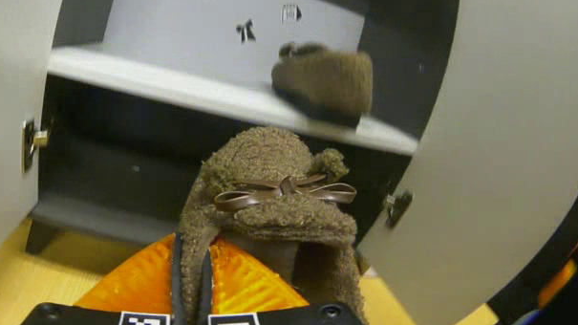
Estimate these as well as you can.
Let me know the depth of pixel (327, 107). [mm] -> The depth is 308 millimetres.
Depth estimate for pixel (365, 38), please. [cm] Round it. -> 55 centimetres, roughly.
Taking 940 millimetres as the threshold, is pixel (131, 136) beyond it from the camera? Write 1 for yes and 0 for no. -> 0
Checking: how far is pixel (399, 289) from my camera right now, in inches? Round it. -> 14 inches.
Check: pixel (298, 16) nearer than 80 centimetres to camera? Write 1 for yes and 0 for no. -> 1
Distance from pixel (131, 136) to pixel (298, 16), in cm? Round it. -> approx 40 centimetres
